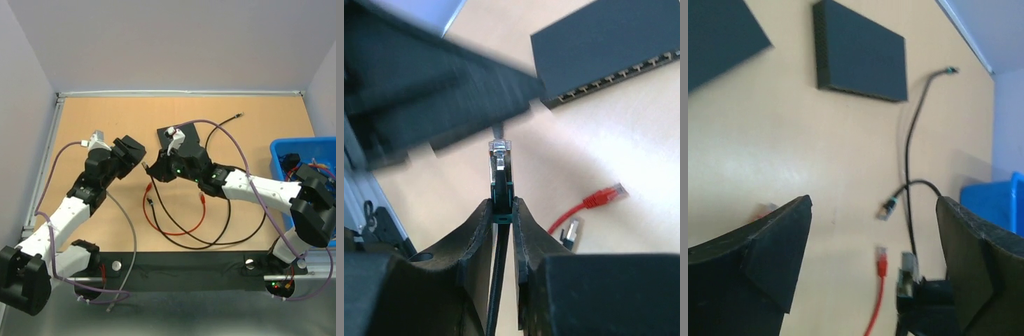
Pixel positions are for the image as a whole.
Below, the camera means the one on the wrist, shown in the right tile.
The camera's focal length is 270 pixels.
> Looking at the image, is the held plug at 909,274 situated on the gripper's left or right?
right
